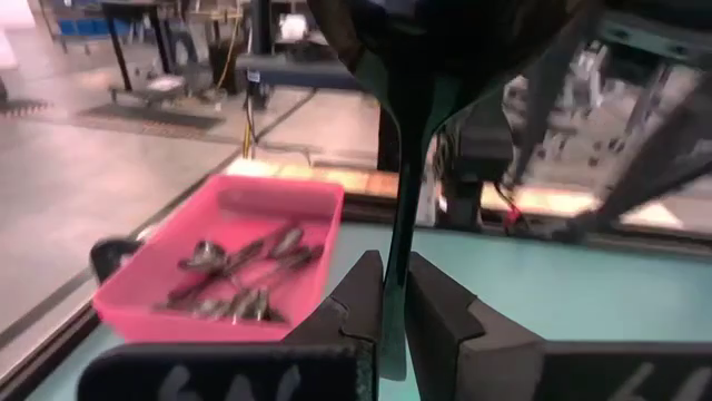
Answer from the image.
camera to the pink bin at (223, 262) distance pls
=> 16.6 inches.
depth of point (259, 118)
=> 136.6 inches.
Which of the two, point (111, 305) or point (472, 32), is further from the camera?
=> Point (111, 305).
What depth does the camera see point (655, 260) at?
=> 18.2 inches.
Find the distance between the pink bin at (223, 262) and point (259, 118).
=> 128.9 inches.
Looking at this photo, what's the depth of point (11, 179)?
=> 92.3 inches.
Which one is less deep in the scene, point (90, 116) or point (330, 258)?
=> Point (330, 258).
Judging from the image, how far is point (111, 305) from point (90, 116)?
=> 159.1 inches.
